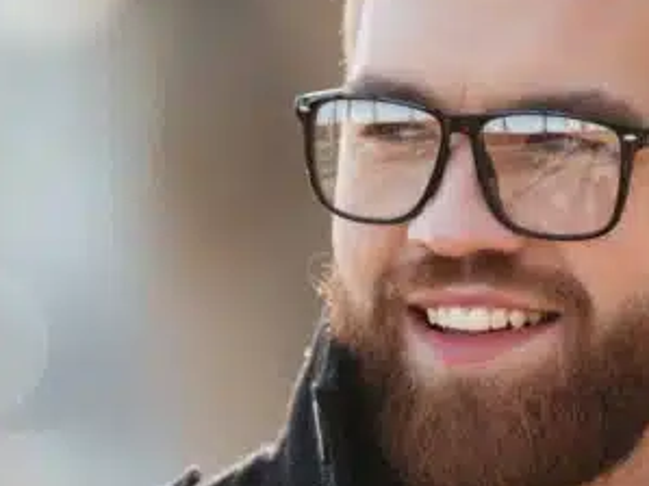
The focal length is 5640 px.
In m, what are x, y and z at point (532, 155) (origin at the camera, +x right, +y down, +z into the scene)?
(0.18, -0.08, 5.00)

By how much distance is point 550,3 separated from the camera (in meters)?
5.12

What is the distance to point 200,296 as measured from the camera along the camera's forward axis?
682 inches

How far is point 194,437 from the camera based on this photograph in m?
18.0

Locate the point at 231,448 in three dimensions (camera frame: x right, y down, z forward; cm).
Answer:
(-29, 64, 1768)

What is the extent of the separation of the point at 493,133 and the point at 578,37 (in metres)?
0.17

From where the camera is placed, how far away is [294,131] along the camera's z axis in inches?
657

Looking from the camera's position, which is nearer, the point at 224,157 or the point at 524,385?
the point at 524,385

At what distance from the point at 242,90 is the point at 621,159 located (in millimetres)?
11542

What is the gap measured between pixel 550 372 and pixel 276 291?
470 inches

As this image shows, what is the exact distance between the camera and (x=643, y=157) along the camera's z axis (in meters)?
5.19

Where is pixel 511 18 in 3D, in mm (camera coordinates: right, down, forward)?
(169, -203, 5100)

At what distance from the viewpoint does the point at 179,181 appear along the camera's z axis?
55.4 ft

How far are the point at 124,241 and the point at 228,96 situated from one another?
2.25 metres

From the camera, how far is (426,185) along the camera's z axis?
500 centimetres

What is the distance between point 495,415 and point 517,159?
233 mm

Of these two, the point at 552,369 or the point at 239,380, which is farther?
the point at 239,380

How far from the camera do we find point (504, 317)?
5055 millimetres

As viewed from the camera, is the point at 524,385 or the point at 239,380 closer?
the point at 524,385

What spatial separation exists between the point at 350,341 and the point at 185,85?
1158 centimetres

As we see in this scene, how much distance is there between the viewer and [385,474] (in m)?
5.25
